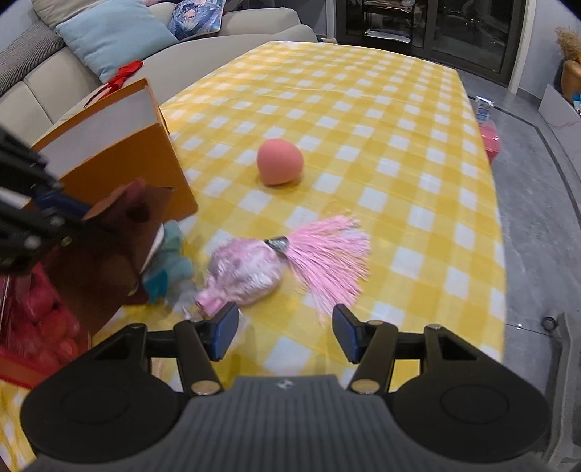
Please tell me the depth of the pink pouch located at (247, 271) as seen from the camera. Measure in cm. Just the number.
21.0
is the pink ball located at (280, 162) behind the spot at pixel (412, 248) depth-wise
yes
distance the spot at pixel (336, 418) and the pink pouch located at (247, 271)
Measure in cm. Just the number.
17.1
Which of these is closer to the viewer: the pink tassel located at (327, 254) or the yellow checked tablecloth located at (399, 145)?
pink tassel
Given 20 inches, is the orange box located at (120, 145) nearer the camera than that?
yes
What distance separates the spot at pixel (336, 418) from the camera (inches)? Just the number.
1.7
